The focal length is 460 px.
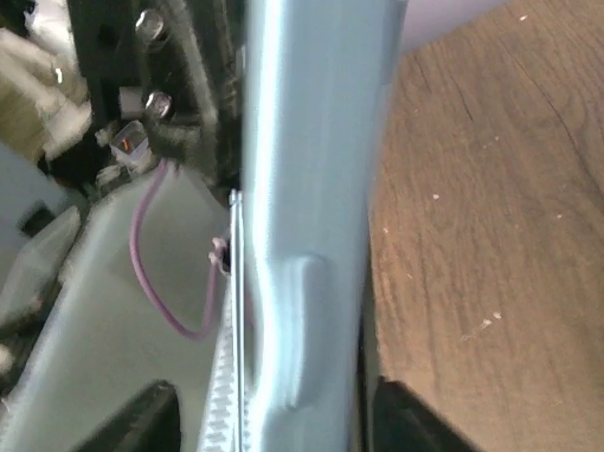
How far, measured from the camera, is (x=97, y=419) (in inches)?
19.47

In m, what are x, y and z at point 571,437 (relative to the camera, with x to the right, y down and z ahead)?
(0.153, 0.120, 0.266)

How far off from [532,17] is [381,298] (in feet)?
1.220

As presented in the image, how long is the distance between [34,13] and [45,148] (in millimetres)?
1092

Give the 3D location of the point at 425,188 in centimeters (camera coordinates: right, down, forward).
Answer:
(11.8, -3.5, 45.3)

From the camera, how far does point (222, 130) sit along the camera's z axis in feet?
0.244

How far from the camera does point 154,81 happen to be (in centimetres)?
12.9

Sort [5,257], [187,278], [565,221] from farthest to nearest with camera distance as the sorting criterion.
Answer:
[5,257], [187,278], [565,221]

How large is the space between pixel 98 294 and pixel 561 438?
2.007ft

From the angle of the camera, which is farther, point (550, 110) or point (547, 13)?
point (547, 13)

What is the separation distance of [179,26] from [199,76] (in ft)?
0.061

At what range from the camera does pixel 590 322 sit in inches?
11.84

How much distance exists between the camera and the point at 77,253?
2.677ft

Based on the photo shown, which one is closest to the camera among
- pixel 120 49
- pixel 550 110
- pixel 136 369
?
pixel 120 49

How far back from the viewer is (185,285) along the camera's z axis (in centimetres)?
56.6

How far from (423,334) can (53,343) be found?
55.8cm

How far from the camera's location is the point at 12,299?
3.951 feet

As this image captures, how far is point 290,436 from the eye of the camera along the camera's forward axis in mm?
60

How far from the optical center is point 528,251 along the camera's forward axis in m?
0.354

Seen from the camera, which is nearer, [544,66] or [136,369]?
[544,66]

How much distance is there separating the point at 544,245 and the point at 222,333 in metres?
0.304

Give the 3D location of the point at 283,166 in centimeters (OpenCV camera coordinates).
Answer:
(-0.2, -0.6, 4.7)

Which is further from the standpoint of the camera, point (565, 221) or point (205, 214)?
point (205, 214)
